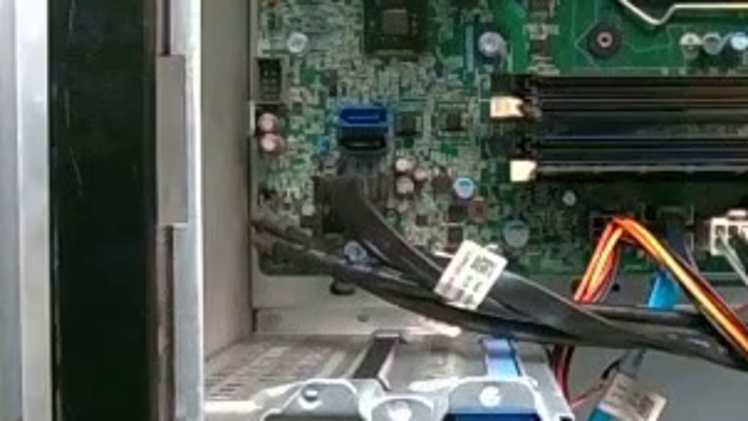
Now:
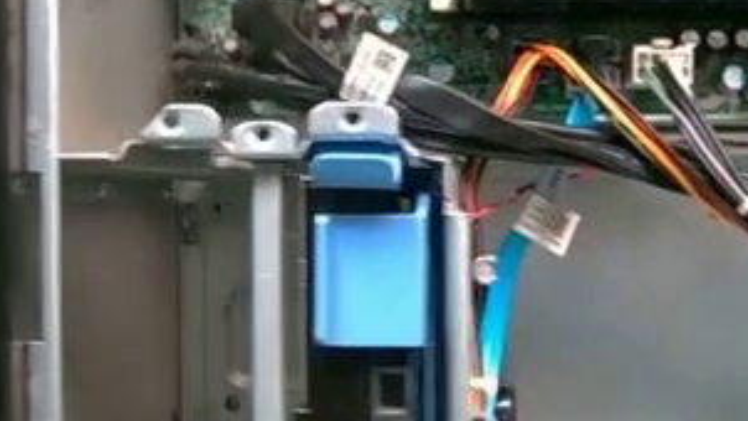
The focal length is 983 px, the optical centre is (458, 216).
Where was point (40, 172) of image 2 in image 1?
out of view
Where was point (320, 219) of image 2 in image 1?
out of view
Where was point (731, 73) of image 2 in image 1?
out of view
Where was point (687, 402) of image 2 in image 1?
out of view
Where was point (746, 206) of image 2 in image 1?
out of view
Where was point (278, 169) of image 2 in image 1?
out of view
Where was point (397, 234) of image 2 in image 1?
out of view
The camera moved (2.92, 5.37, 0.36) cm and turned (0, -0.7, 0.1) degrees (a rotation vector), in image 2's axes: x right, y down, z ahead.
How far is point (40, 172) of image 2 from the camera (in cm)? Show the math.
Match in image 1: out of view, so can't triangulate
Depth: about 18.3 cm
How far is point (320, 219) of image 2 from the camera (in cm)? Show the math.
Match in image 1: out of view, so can't triangulate
Depth: about 19.1 cm
